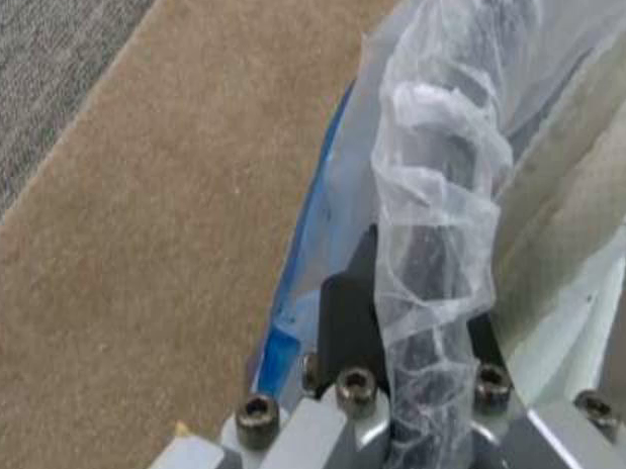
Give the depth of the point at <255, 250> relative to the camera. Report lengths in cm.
The depth is 41.3 centimetres.

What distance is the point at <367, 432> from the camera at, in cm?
That's 9.2 centimetres.

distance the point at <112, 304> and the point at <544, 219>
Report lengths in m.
approx 0.326 metres

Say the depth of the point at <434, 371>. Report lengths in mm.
I'd say 99 millimetres.

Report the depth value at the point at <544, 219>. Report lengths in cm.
The point at <544, 219> sits about 14.5 centimetres away.

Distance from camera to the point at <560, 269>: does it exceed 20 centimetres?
no

